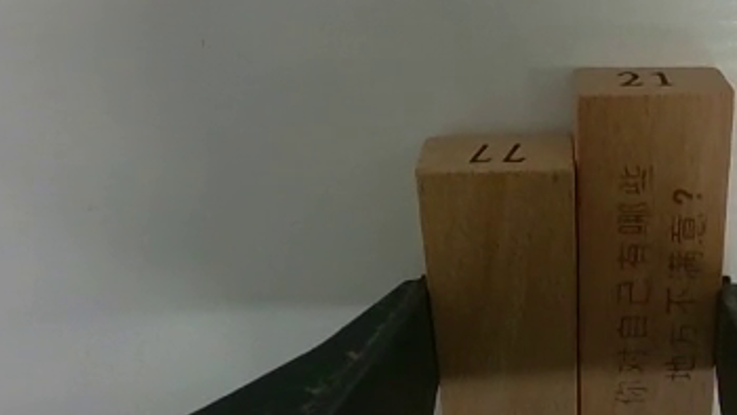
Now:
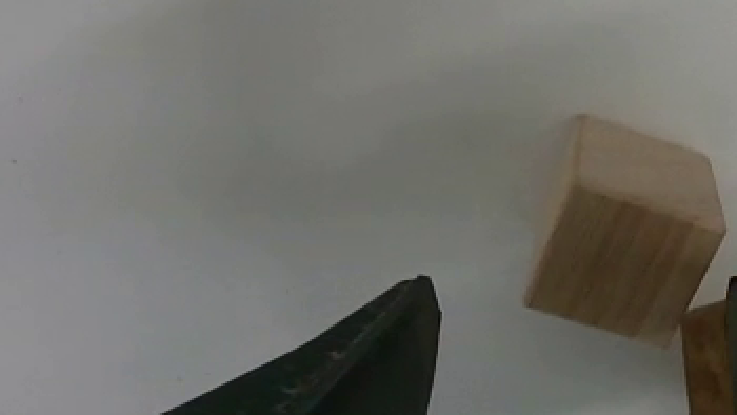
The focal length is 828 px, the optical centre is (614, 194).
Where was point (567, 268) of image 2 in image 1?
moved
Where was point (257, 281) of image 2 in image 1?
out of view
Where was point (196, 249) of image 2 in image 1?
out of view
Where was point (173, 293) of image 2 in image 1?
out of view
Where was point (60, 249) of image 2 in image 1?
out of view
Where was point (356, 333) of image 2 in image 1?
on the gripper
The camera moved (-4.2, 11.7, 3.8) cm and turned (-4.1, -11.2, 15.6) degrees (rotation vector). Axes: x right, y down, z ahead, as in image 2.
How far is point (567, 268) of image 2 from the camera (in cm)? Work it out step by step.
Same point in image 1: it moved, so can't triangulate
Estimated depth: about 15.1 cm
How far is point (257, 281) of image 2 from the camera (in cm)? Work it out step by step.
Same point in image 1: out of view, so can't triangulate
Estimated depth: about 18.7 cm
